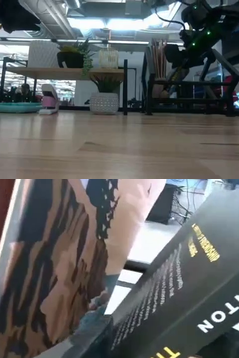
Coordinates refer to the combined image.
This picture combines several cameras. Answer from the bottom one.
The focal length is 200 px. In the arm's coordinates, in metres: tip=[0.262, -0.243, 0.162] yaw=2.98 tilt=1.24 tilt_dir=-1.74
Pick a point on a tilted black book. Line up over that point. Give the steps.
Tilted black book: at (200, 308)
Where the gripper would land: (157, 323)
Error right in the picture ≈ 0.010 m
Error up in the picture ≈ -0.024 m (measured parallel to the ground, though from here the point appears above the landing spot)
Picture right, in the arm's axes = (cos(yaw), sin(yaw)) = (cos(2.98), sin(2.98)) = (-0.987, 0.161)
Picture up, in the arm's axes = (-sin(yaw), cos(yaw)) = (-0.161, -0.987)
Move = error right × picture right + error up × picture up = 0.010 × (-0.987, 0.161) + (-0.024) × (-0.161, -0.987) = (-0.006, 0.025) m
New position = tip + move = (0.262, -0.243) + (-0.006, 0.025) = (0.256, -0.218) m
Length of the move = √((-0.006)² + 0.025²) = 0.026 m
Lined up before the move (within 0.02 m)? 0.026 ≥ 0.02, so no
